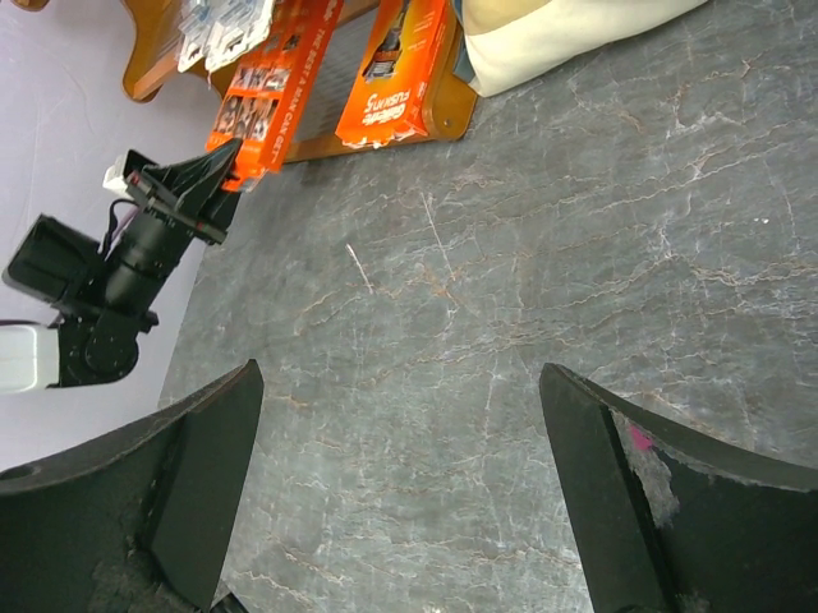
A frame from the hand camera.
- remaining end effector advance to the orange Gillette pack at (x=262, y=105): 347 millimetres
- the orange Gillette pack at (x=262, y=105) left/right of gripper: left
